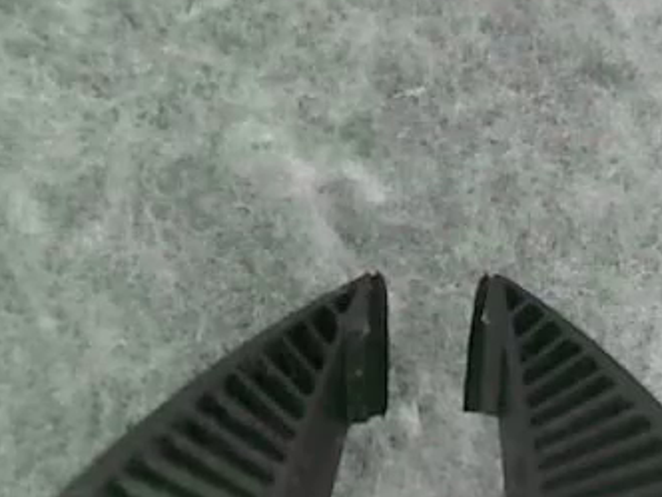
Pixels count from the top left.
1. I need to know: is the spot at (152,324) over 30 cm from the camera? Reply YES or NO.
NO
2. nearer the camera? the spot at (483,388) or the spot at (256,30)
spot at (483,388)
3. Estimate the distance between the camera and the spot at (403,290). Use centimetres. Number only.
14.2
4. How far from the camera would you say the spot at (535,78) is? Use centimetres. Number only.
15.3
